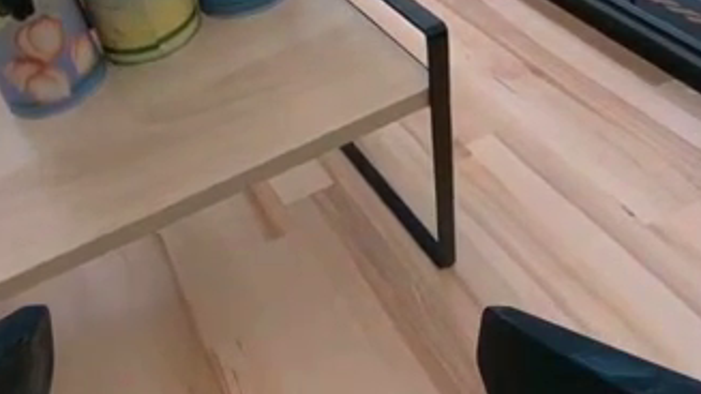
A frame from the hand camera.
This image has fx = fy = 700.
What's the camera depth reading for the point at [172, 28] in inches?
16.0 in

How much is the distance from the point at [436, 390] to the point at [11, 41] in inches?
11.9 in

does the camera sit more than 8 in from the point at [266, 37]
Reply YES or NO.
YES

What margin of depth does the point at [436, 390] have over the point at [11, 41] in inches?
2.1 in

